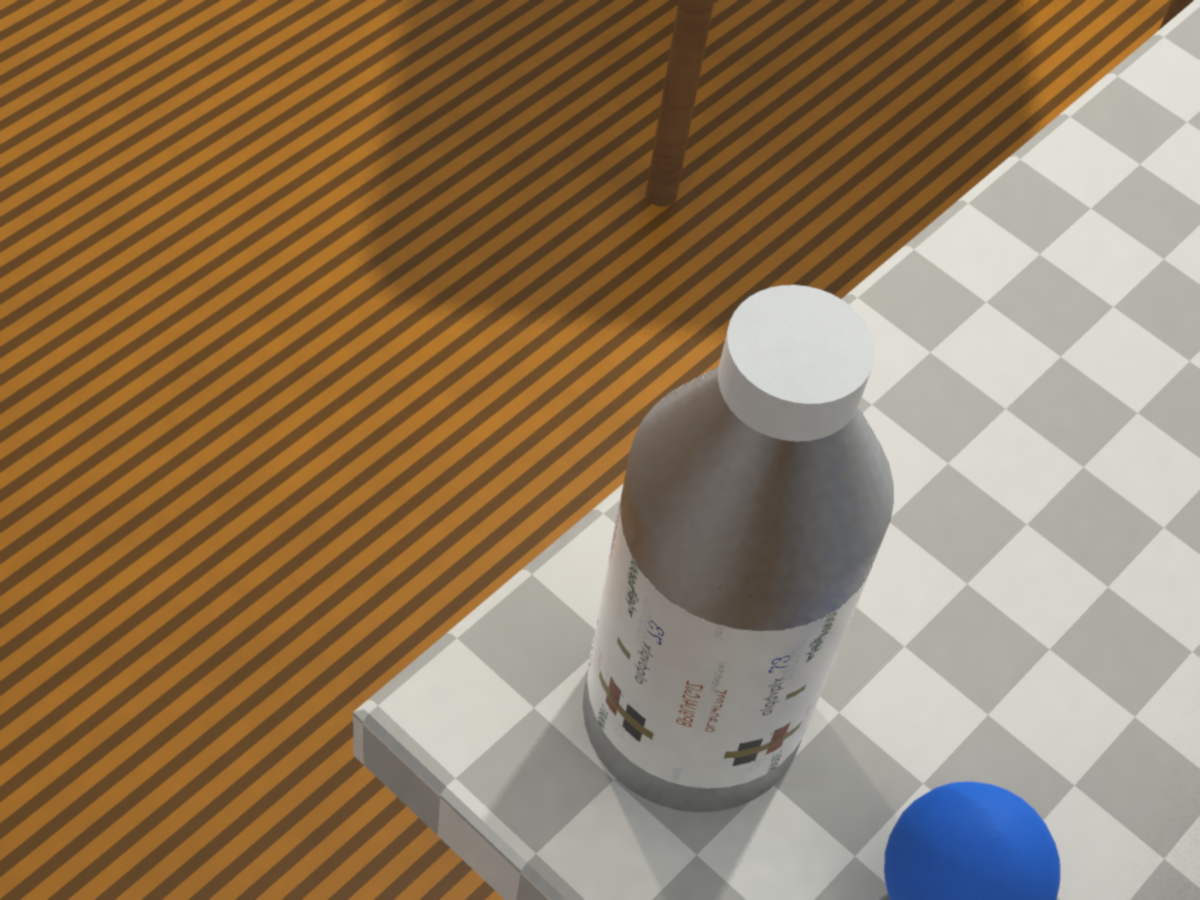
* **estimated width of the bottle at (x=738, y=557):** 5.7 centimetres
